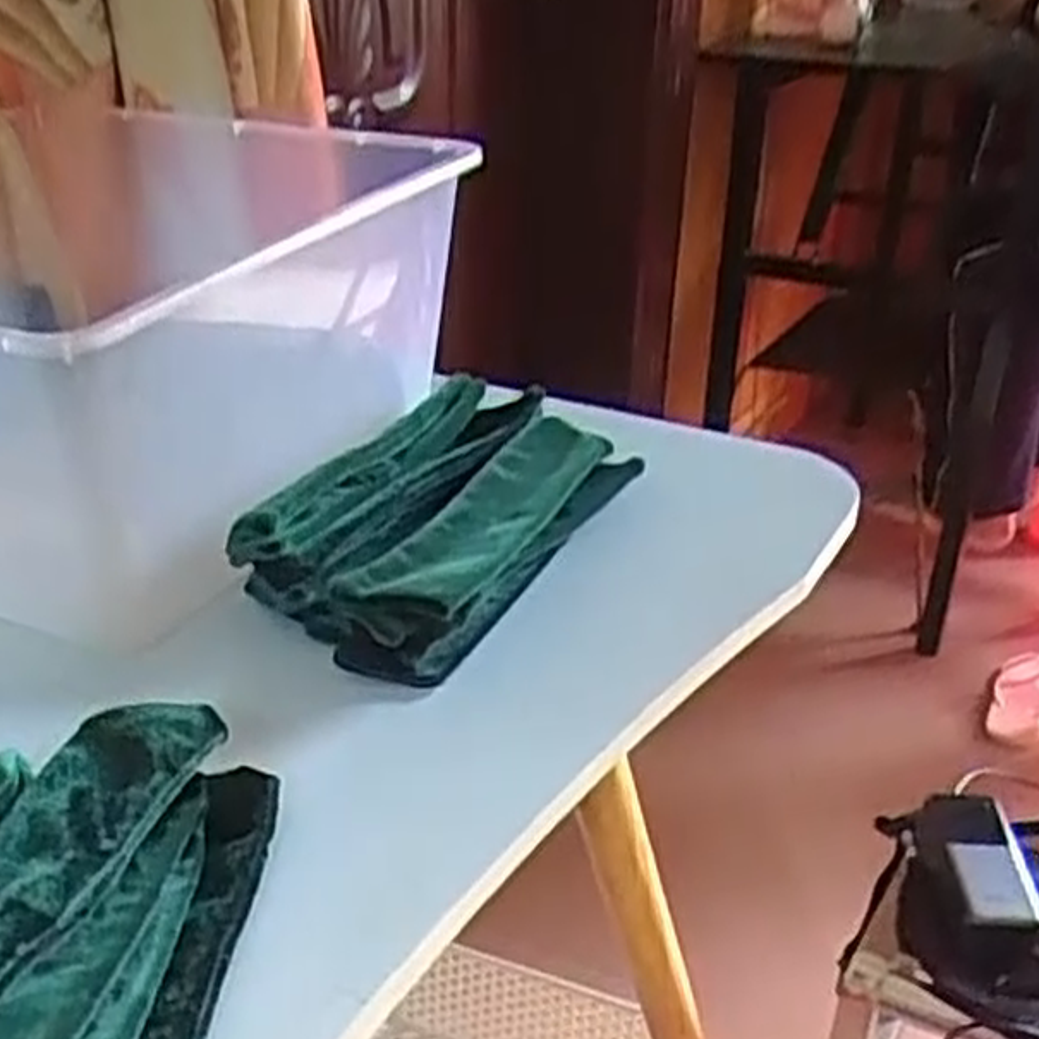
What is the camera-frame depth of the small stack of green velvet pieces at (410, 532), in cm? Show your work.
Opposite edges: (540, 392), (310, 637)
Physical size across the view ≈ 15.2 cm
Size in pixels = √((540 - 310)² + (637 - 392)²) = 336 px
Focal length ≈ 1280 px
Distance = focal length · physical size / size in pixels = 1280 · 15.2 / 336 = 57.9 cm
